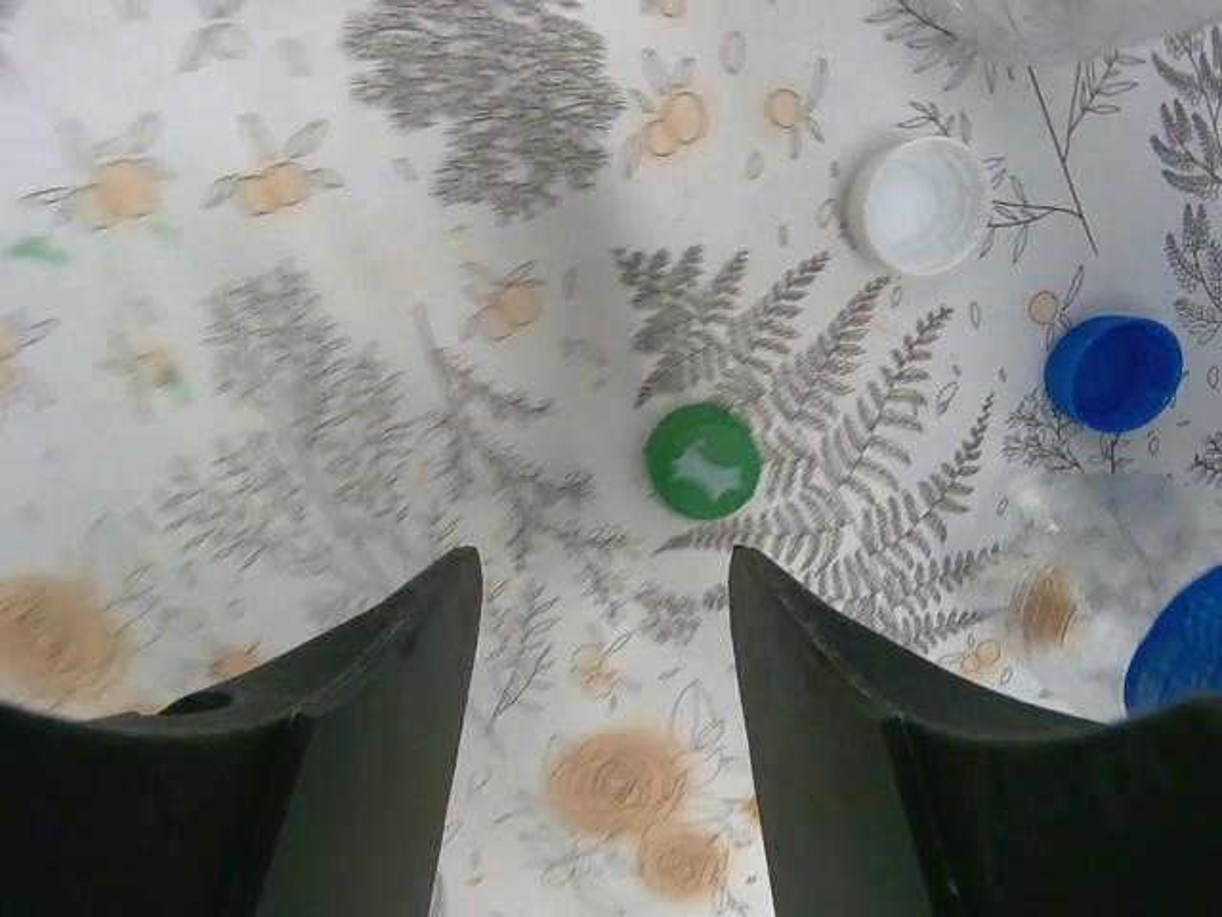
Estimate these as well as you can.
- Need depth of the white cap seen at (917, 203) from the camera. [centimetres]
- about 18.3 centimetres
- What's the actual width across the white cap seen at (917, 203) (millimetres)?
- about 33 millimetres
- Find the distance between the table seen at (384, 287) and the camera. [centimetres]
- about 18.6 centimetres
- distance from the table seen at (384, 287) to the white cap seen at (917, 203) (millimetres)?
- about 133 millimetres
